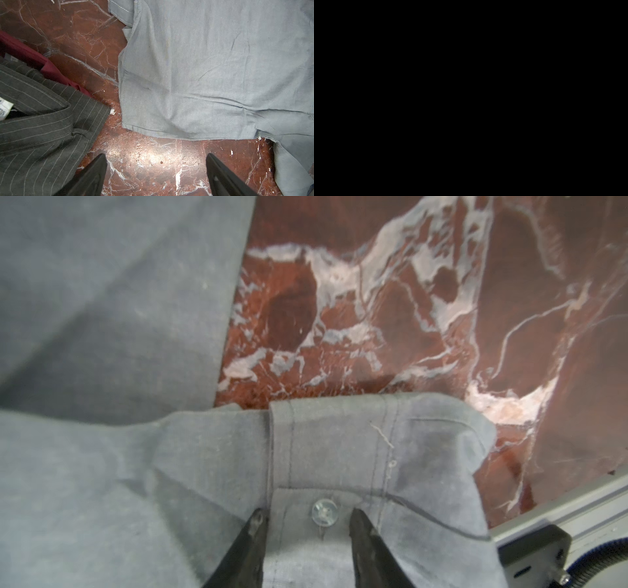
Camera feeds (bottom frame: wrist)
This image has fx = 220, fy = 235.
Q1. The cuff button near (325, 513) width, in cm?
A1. about 1.2 centimetres

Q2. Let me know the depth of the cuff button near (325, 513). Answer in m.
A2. about 0.092 metres

